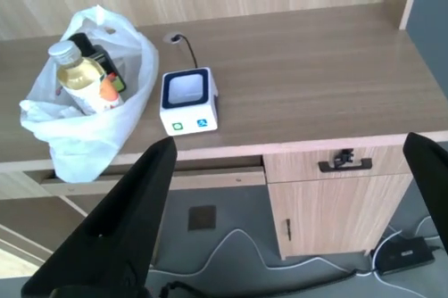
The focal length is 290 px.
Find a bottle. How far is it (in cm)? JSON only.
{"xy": [81, 75], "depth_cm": 47.0}
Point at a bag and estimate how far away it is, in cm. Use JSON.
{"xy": [85, 138], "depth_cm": 48.4}
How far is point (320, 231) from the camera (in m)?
0.904
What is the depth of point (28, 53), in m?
0.751
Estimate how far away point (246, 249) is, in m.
1.160
